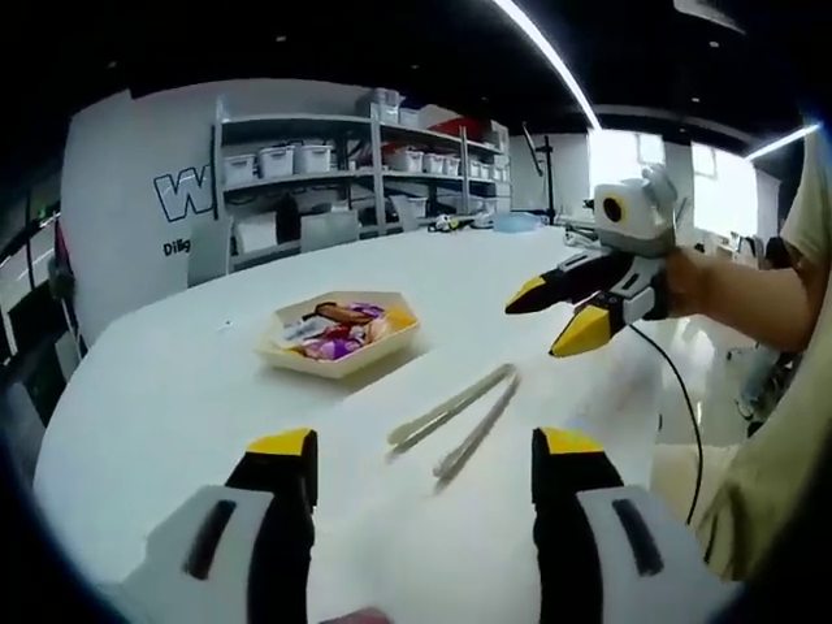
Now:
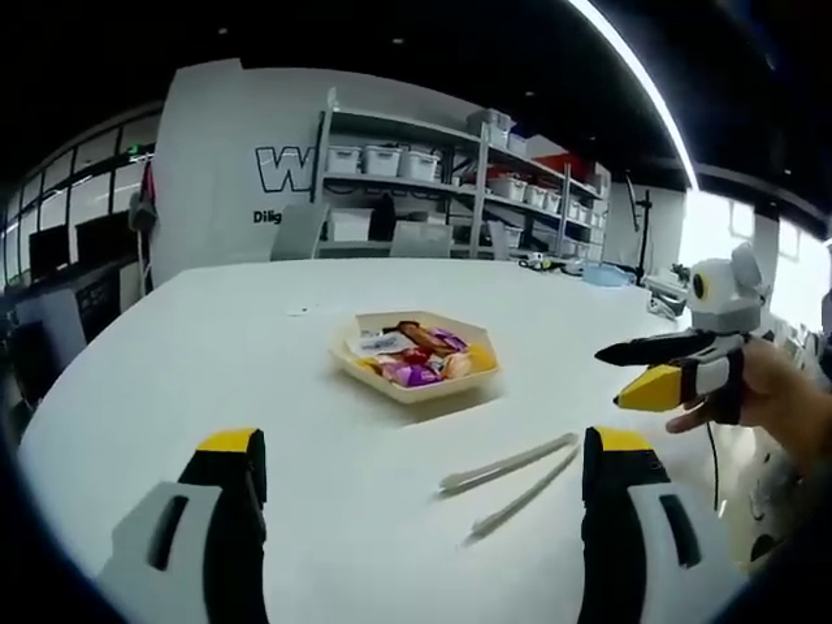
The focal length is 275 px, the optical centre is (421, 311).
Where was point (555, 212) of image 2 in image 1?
[456, 175]
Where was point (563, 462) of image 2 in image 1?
[506, 392]
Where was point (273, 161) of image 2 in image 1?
[172, 188]
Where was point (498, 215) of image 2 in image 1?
[400, 189]
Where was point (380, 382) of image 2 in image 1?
[309, 365]
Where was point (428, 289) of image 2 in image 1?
[341, 272]
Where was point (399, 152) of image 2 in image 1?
[292, 149]
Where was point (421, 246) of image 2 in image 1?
[330, 236]
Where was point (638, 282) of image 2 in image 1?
[552, 222]
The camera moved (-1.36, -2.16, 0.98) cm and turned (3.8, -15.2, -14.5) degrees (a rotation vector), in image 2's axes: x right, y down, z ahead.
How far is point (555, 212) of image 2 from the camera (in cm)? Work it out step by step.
Same point in image 1: (456, 175)
Lens distortion: too large to triangulate
Depth ≈ 309.0 cm
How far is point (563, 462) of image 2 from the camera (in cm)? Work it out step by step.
Same point in image 1: (506, 392)
Lens distortion: too large to triangulate
Depth ≈ 19.5 cm
